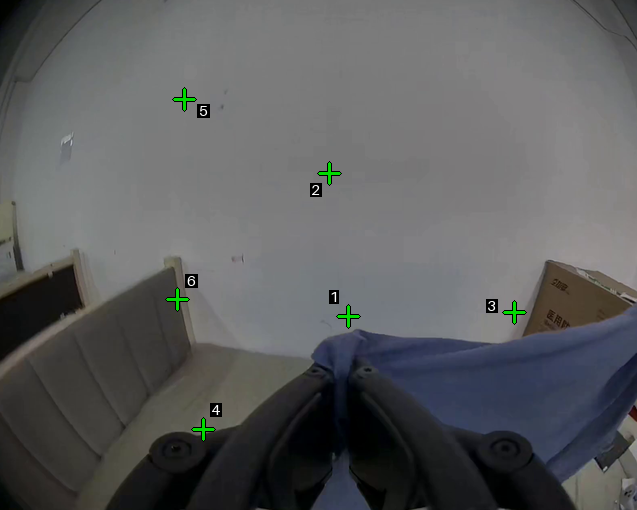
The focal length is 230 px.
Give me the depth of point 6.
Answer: 79.1 cm
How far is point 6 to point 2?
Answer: 73.2 cm
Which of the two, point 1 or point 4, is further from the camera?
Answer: Point 1
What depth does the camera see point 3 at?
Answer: 72.4 cm
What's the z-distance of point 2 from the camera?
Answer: 68.6 cm
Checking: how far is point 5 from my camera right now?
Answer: 65.9 cm
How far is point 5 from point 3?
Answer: 160.4 cm
